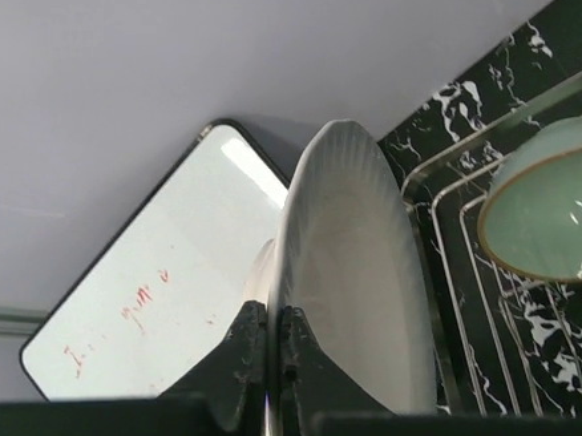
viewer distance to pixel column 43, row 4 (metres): 0.336
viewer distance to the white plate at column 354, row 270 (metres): 0.226
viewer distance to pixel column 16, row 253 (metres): 0.556
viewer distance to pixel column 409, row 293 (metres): 0.260
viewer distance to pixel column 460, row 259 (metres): 0.445
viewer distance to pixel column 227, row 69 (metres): 0.420
